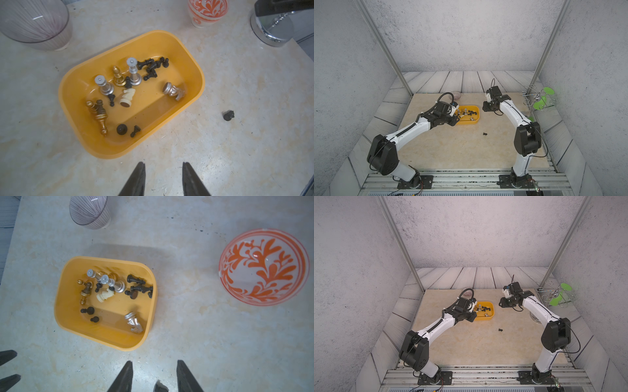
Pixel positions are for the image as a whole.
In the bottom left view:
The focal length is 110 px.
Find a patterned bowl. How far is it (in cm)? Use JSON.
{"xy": [263, 267], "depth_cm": 20.3}
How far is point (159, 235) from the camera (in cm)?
28.0
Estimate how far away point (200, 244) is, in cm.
25.2
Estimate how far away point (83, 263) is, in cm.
27.3
